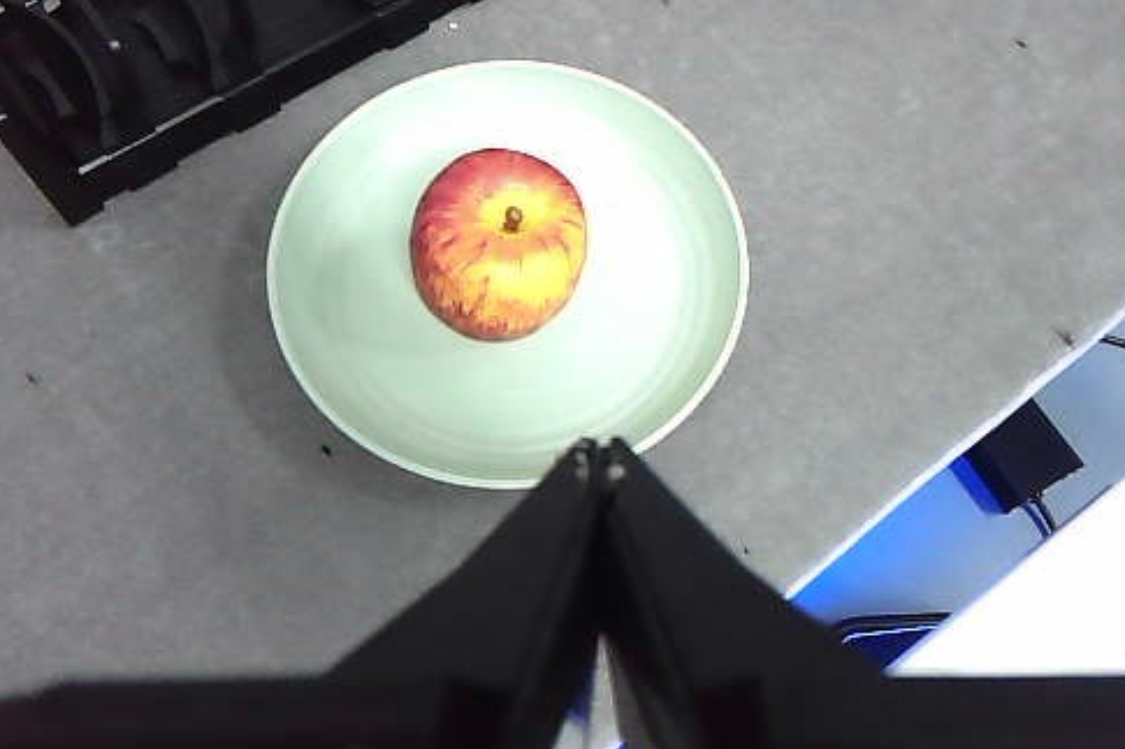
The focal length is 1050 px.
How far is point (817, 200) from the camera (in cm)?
49.1
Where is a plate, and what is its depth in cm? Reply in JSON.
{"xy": [650, 281], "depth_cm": 45.8}
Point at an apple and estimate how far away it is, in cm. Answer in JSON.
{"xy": [502, 242], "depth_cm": 39.5}
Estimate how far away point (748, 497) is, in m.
0.43
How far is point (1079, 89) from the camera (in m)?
0.53
